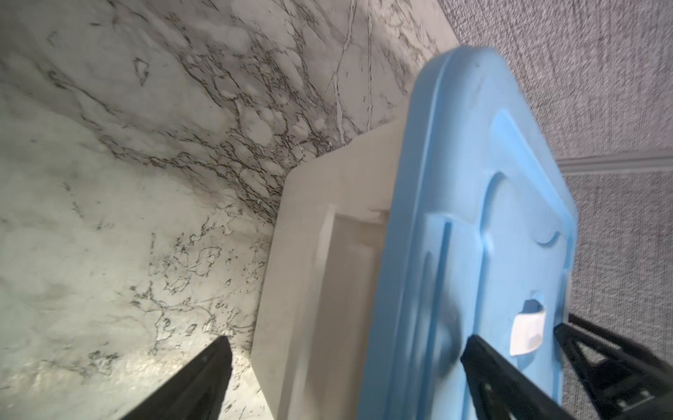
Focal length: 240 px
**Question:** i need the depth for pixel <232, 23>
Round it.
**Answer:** 19 centimeters.

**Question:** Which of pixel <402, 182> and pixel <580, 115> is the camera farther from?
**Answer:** Pixel <580, 115>.

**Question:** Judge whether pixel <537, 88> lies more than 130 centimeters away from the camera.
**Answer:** No.

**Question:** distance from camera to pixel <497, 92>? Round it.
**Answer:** 10 centimeters.

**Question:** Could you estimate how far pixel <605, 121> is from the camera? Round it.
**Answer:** 58 centimeters.

